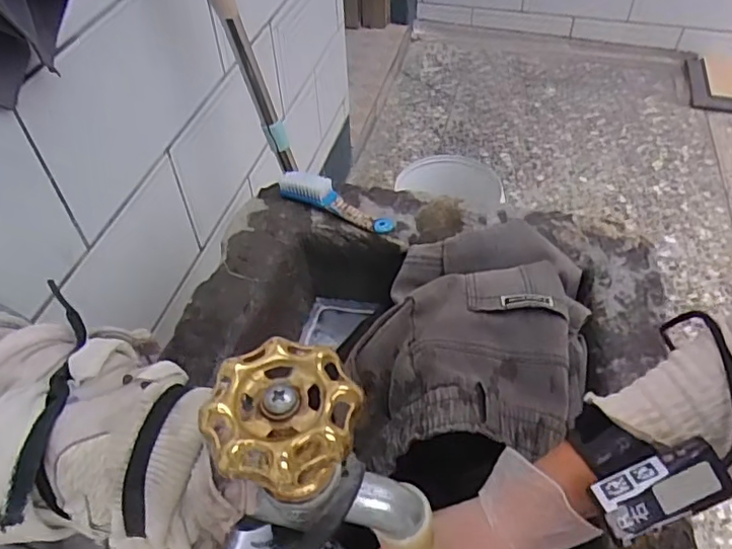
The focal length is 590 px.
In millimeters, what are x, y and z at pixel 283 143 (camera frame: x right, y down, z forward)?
(-119, -188, 847)

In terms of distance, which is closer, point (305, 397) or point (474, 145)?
point (305, 397)

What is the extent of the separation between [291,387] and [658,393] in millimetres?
261

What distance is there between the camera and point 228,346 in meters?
0.587

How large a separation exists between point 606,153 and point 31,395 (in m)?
1.985

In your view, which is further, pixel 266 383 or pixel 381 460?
pixel 381 460

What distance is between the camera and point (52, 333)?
247 mm

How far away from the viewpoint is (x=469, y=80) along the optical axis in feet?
7.040

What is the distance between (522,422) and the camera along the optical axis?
1.618 feet

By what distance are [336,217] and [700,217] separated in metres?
1.430

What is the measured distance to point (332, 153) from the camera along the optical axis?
1.629 m

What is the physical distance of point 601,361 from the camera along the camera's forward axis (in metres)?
0.582

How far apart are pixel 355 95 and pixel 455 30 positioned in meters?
0.625

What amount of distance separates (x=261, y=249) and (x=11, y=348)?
0.452 meters

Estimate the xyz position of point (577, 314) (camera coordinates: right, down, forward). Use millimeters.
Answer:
(203, 38, 564)

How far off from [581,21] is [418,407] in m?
2.139

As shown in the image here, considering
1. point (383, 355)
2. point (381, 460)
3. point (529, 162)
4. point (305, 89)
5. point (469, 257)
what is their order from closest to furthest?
point (381, 460) → point (383, 355) → point (469, 257) → point (305, 89) → point (529, 162)

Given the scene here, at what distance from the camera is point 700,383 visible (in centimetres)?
33.8

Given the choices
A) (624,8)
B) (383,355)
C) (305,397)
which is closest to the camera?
(305,397)

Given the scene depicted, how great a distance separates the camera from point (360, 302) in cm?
80.1

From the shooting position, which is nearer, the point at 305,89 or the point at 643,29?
the point at 305,89

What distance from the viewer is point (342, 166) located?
172.6cm

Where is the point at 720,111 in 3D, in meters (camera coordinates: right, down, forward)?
(1.246, -0.573, 2.063)
